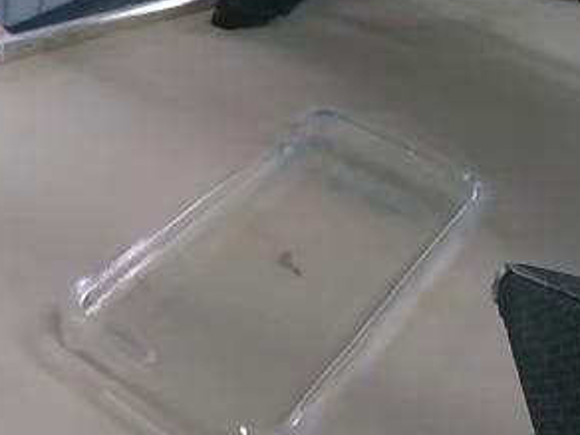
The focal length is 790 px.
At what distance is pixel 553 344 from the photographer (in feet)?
0.304

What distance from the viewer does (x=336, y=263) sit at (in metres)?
0.208

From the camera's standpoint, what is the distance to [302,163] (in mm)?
239

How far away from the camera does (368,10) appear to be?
1.093ft

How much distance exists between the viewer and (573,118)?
0.292m

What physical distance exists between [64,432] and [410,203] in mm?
123

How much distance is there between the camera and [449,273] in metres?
0.214

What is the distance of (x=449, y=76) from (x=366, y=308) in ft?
0.437

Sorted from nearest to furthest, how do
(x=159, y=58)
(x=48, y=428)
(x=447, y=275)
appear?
(x=48, y=428) < (x=447, y=275) < (x=159, y=58)

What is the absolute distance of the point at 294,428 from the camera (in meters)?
0.163

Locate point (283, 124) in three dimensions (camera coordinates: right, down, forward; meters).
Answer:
(-0.003, -0.030, 0.255)

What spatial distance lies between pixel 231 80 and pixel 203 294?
4.13 inches

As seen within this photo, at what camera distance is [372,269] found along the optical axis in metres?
0.208

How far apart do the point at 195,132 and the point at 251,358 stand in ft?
0.299

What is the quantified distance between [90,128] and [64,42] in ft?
0.159

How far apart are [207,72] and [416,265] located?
0.105 meters

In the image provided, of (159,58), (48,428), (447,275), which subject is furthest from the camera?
(159,58)

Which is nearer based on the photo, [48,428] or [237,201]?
[48,428]

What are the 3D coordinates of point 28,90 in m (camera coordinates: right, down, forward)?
(-0.082, -0.041, 0.241)

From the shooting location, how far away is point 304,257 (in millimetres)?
207

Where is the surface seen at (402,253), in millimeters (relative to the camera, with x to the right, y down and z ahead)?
(29, 10, 215)

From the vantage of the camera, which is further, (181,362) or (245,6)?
(245,6)

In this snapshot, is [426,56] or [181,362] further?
[426,56]
